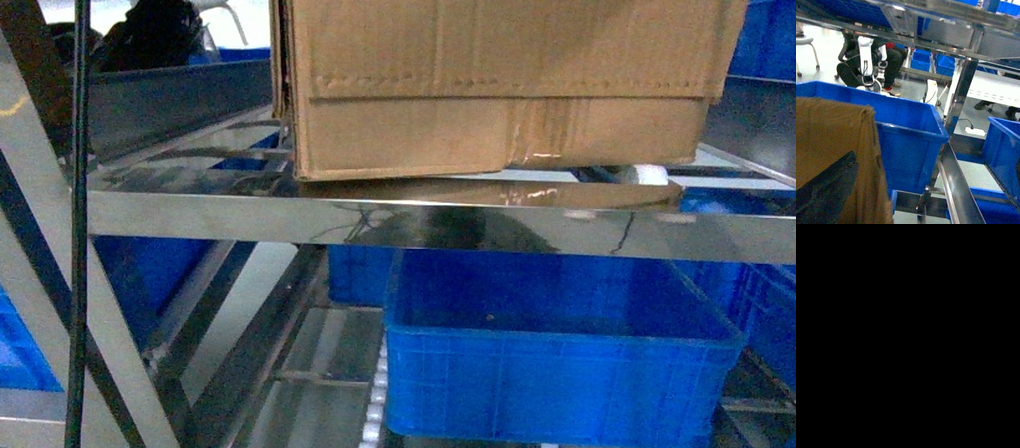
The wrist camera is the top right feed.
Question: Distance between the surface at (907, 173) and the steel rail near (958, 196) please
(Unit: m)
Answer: 0.155 m.

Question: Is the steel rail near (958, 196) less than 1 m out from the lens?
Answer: Yes.

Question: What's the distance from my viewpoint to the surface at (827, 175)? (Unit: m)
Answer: 0.080 m.

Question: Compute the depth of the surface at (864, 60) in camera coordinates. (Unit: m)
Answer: 1.081 m.

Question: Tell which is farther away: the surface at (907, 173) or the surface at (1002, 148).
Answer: The surface at (1002, 148).

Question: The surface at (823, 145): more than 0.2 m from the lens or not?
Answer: Yes.

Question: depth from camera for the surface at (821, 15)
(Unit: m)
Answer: 0.449 m.

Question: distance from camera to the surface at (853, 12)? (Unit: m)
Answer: 0.404 m.

